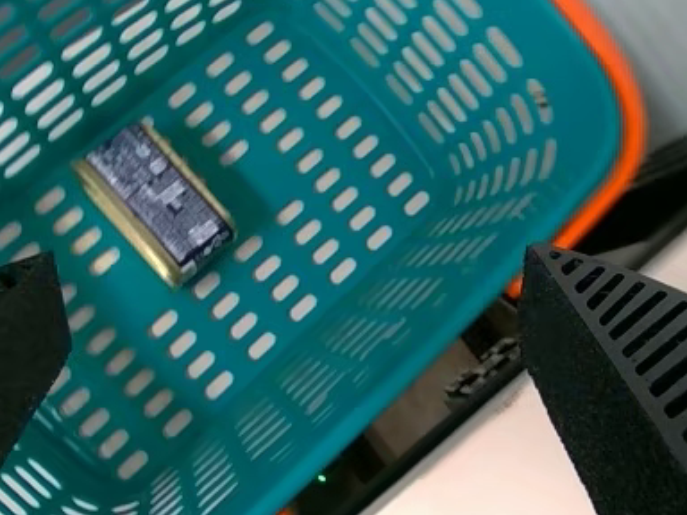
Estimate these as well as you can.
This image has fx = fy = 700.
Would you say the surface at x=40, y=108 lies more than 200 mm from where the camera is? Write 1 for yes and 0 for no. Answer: 1
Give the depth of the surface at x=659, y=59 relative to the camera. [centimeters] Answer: 49 cm.
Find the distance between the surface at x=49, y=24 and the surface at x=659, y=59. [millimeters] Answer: 398 mm.
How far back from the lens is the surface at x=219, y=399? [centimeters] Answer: 45 cm.
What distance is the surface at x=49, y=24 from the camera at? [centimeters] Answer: 35 cm.
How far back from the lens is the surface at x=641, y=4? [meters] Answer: 0.47 m.
